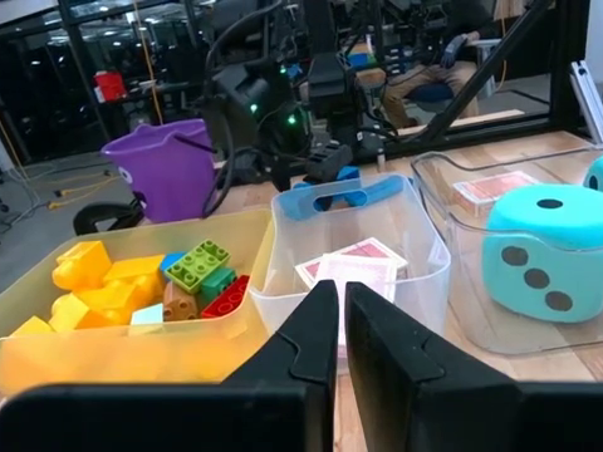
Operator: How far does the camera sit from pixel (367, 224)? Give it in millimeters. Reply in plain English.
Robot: Pixel (367, 224) lies at roughly 481 millimeters from the camera.
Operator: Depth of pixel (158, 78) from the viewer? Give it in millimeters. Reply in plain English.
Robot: The distance from the camera to pixel (158, 78) is 4394 millimeters.
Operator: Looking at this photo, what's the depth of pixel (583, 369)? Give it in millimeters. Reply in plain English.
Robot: Pixel (583, 369) lies at roughly 262 millimeters from the camera.
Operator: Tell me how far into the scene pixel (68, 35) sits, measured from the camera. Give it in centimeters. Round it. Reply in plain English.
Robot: The distance from the camera to pixel (68, 35) is 425 centimeters.
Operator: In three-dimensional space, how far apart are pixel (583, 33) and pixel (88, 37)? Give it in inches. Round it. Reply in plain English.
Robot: Pixel (583, 33) and pixel (88, 37) sit about 189 inches from each other.
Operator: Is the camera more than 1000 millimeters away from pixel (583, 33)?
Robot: no
